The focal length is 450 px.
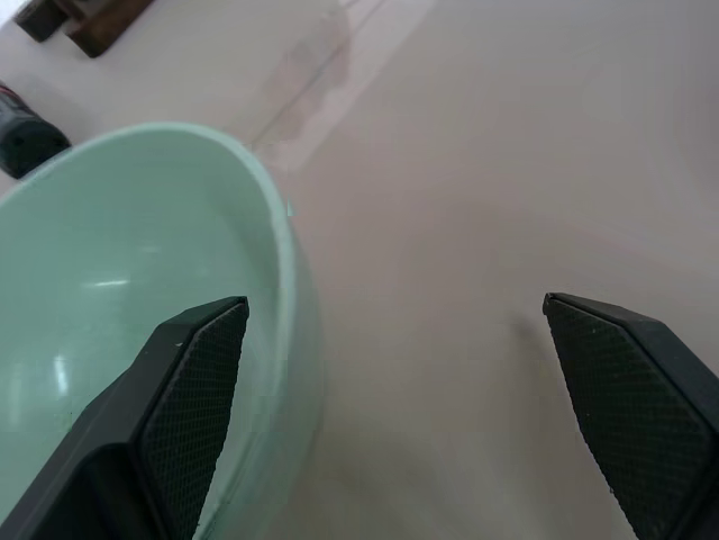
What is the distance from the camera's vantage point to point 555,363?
10.7 cm

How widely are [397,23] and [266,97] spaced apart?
7.3 centimetres

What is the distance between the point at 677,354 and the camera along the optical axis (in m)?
0.067

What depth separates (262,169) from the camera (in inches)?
4.37

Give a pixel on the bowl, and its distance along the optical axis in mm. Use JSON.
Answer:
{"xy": [114, 281], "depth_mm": 165}

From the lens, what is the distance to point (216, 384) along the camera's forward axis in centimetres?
8.0

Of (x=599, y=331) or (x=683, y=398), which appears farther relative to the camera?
(x=599, y=331)

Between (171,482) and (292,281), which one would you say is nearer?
(171,482)

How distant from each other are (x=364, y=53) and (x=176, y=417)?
0.638 feet

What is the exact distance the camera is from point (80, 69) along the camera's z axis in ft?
1.134

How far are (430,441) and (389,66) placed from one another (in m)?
0.161

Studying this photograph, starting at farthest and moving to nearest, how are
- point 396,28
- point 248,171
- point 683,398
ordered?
1. point 396,28
2. point 248,171
3. point 683,398

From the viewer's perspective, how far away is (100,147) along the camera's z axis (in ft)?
0.464

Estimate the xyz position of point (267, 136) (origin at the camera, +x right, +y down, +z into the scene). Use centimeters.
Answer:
(-4.3, -6.5, 21.0)

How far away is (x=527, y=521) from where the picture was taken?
0.299 feet

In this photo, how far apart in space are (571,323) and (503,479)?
3.8 cm

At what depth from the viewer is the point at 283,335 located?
9.3cm

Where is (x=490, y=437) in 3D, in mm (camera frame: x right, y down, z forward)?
(31, 39, 104)
